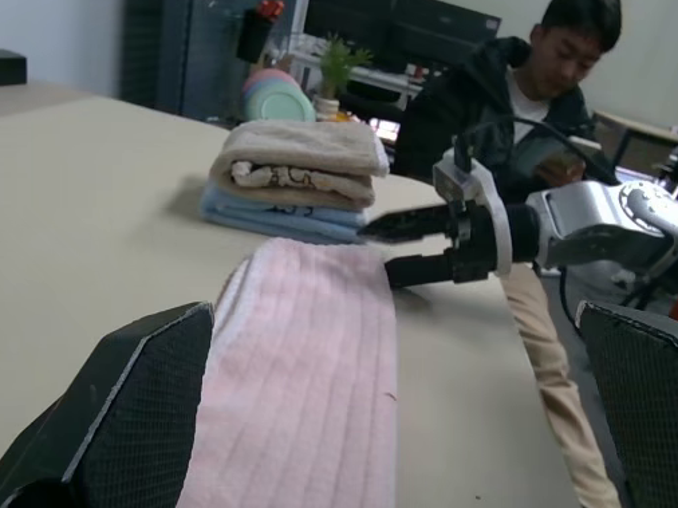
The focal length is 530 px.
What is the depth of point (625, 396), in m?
0.086
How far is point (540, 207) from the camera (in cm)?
42.1
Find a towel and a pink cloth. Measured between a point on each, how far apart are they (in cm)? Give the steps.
Towel: at (339, 150), depth ~ 49.7 cm
Pink cloth: at (286, 507), depth ~ 22.8 cm
Offset in the image plane ~ 21.7 cm
Depth offset = 49.7 - 22.8 = 26.9 cm
Straight-line distance = sqrt(offset in the image plane**2 + depth offset**2) = sqrt(21.7**2 + 26.9**2) = 34.6 cm
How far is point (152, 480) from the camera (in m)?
0.073
